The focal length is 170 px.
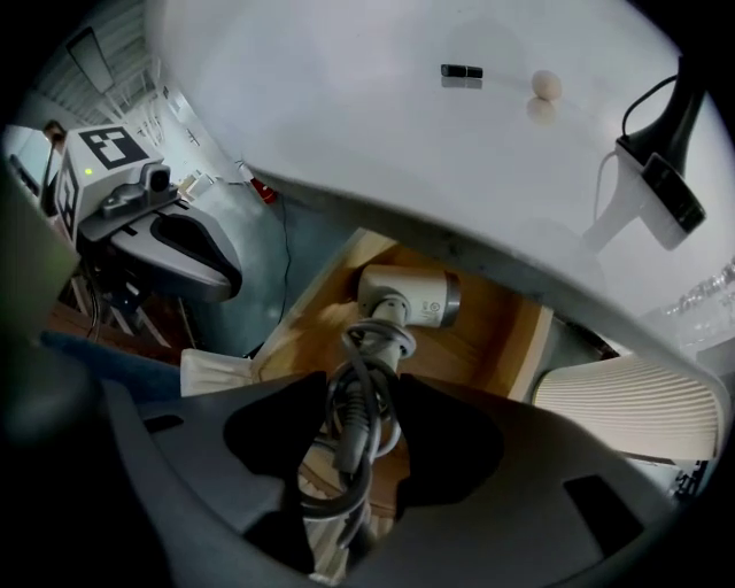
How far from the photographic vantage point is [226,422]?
0.037m

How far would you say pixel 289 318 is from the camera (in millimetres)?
185

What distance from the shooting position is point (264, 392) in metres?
0.061

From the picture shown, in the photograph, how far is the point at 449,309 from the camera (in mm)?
172

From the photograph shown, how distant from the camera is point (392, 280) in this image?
186 mm

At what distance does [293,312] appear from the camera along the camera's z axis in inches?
7.33
